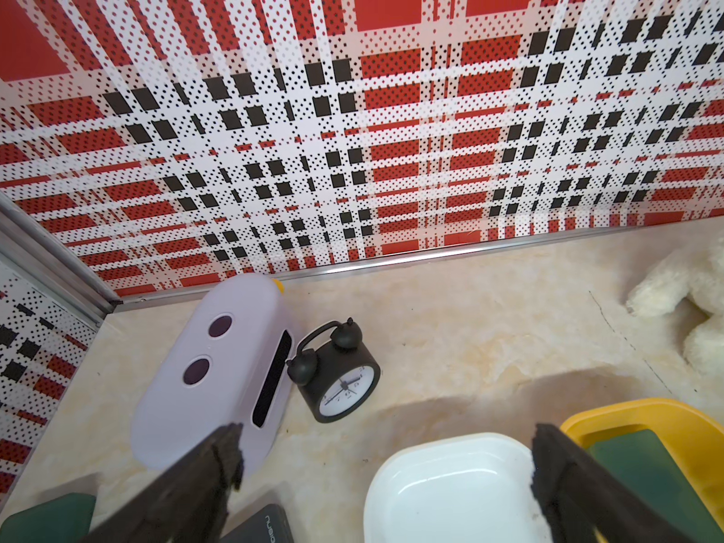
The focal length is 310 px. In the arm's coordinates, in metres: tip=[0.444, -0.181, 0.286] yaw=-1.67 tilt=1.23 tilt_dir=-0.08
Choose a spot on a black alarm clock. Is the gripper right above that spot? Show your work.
Black alarm clock: at (338, 376)
Going straight down, the gripper lands at: (402, 534)
Gap right in the image ~ -0.058 m
Gap up in the image ~ 0.113 m
Image right, in the arm's axes = (cos(yaw), sin(yaw)) = (cos(-1.67), sin(-1.67)) = (-0.099, -0.995)
Image up, in the arm's axes = (-sin(yaw), cos(yaw)) = (0.995, -0.099)
Move = gap right * image right + gap up * image up = -0.058 * (-0.099, -0.995) + 0.113 * (0.995, -0.099) = (0.118, 0.047) m
Target = tip + move = (0.444, -0.181) + (0.118, 0.047) = (0.562, -0.134) m
Distance to move = sqrt(0.118**2 + 0.047**2) = 0.127 m
Lined up (within 0.02 m)? 0.127 >= 0.02, so no
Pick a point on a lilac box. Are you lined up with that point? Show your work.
Lilac box: at (216, 371)
Going straight down, the gripper lands at: (402, 534)
Gap right in the image ~ -0.171 m
Gap up in the image ~ 0.108 m
Image right, in the arm's axes = (cos(yaw), sin(yaw)) = (cos(-1.67), sin(-1.67)) = (-0.099, -0.995)
Image up, in the arm's axes = (-sin(yaw), cos(yaw)) = (0.995, -0.099)
Move = gap right * image right + gap up * image up = -0.171 * (-0.099, -0.995) + 0.108 * (0.995, -0.099) = (0.124, 0.159) m
Target = tip + move = (0.444, -0.181) + (0.124, 0.159) = (0.568, -0.022) m
Distance to move = sqrt(0.124**2 + 0.159**2) = 0.202 m
Lined up (within 0.02 m)? 0.202 >= 0.02, so no
